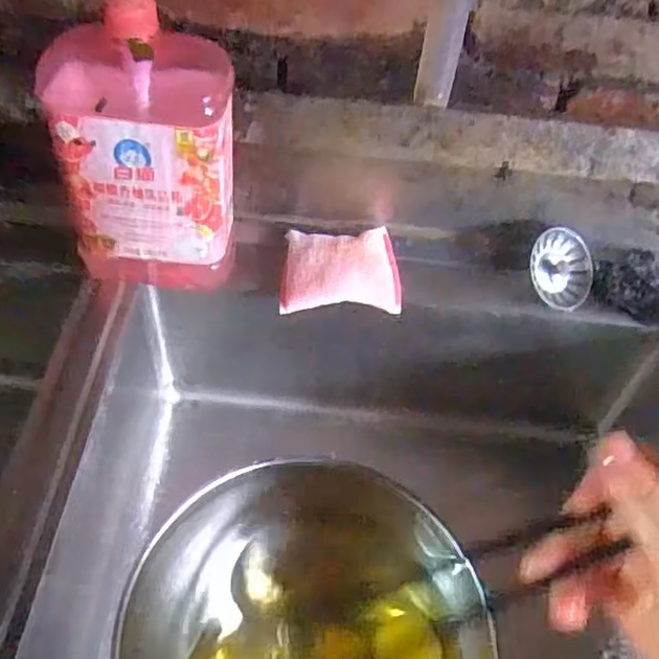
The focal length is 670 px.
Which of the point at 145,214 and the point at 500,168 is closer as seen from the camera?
the point at 145,214

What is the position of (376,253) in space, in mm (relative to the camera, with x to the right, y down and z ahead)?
(43, -71, 622)

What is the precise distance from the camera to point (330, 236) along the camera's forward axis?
632 mm

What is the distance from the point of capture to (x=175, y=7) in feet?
1.72

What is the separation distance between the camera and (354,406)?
29.90 inches

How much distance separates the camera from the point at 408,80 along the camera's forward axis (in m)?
0.55

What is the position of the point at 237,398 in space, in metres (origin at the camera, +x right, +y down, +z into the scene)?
(-0.105, 0.079, 0.766)

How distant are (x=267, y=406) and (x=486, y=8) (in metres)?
0.46

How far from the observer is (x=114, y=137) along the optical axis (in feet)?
1.57

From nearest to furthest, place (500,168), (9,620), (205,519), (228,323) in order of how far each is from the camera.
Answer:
(205,519), (9,620), (500,168), (228,323)

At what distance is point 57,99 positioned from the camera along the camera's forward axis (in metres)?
0.47

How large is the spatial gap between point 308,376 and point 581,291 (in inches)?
11.57

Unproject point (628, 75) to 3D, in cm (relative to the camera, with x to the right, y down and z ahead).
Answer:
(24.6, -20.9, 55.0)

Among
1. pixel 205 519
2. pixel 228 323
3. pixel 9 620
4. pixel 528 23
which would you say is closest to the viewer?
pixel 205 519

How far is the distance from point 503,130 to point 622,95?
105 millimetres

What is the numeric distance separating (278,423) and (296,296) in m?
0.23

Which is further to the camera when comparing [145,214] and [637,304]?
[637,304]

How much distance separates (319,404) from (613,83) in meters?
0.43

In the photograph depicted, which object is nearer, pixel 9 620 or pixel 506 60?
pixel 9 620

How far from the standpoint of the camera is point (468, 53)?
546 mm

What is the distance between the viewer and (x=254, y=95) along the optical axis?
574mm

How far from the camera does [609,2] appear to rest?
0.51 metres

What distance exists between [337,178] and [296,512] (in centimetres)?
38.7
